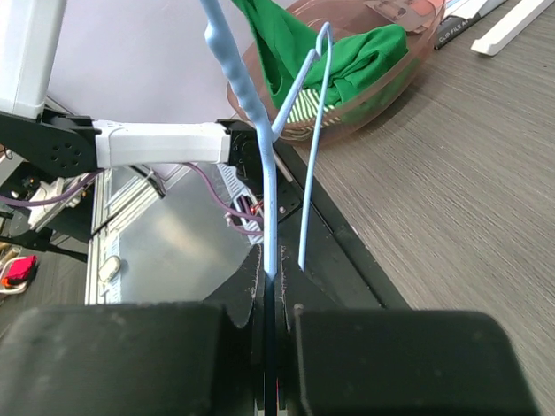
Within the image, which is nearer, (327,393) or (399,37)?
(327,393)

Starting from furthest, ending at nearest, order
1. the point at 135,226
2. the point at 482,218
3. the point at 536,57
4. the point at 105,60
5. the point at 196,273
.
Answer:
1. the point at 135,226
2. the point at 105,60
3. the point at 196,273
4. the point at 536,57
5. the point at 482,218

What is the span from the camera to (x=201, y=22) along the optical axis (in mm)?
744

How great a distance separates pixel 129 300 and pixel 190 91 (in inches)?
19.60

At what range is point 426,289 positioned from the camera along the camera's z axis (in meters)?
0.416

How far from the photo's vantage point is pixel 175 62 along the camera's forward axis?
30.53 inches

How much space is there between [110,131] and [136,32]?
37.1cm

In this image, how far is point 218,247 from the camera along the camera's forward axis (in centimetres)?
67.1

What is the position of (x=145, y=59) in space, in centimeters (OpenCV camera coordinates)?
(-28.7, -32.3, 75.0)

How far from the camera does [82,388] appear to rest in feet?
0.096

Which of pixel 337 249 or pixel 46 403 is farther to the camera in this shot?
pixel 337 249

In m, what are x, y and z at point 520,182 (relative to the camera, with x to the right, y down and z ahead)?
(0.295, -0.031, 0.415)

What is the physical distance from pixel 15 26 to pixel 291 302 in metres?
0.452

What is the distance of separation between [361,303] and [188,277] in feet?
1.188

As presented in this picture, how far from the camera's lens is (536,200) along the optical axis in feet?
1.298

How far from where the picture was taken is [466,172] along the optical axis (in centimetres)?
46.1

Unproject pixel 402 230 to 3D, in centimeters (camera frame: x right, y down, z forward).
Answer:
(17.0, 3.1, 47.1)

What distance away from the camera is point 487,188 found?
1.427 feet

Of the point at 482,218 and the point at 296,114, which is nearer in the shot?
the point at 482,218

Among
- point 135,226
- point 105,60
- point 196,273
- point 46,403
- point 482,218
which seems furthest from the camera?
point 135,226

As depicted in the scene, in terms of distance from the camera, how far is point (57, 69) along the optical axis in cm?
70.2

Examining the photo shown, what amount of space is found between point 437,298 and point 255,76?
607 mm

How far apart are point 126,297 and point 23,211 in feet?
3.145
